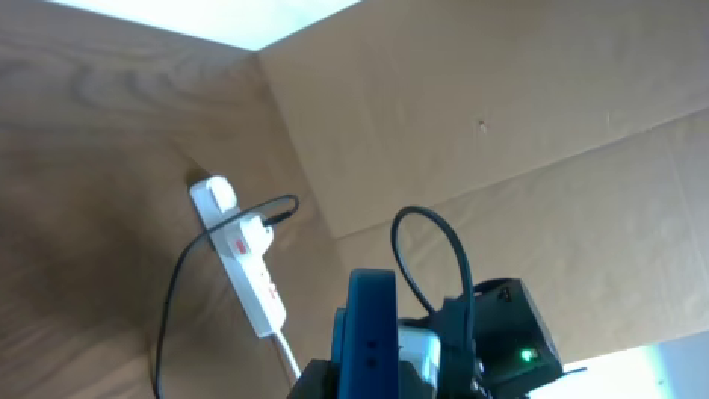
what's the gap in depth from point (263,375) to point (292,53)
How much farther point (292,53) is than point (263,375) from the camera: 0.374 m.
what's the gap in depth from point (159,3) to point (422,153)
How much farther point (422,153) is than point (159,3) from the camera: 0.351 m.
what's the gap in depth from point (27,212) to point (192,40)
How much farther point (192,40) is than point (27,212) from the camera: 0.378 m.
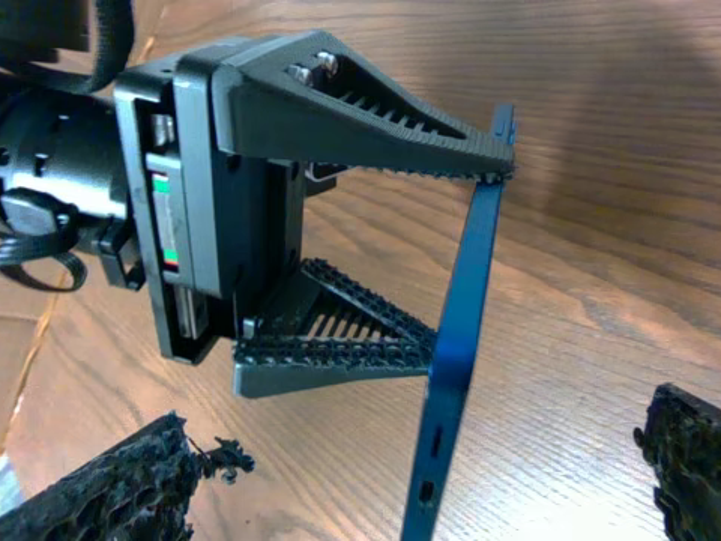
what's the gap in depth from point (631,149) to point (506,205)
How much farther point (506,205) is than point (631,149) from the camera: 0.043 m.
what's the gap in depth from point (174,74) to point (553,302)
How much farther point (553,302) is than point (174,74) from the camera: 0.141 m.
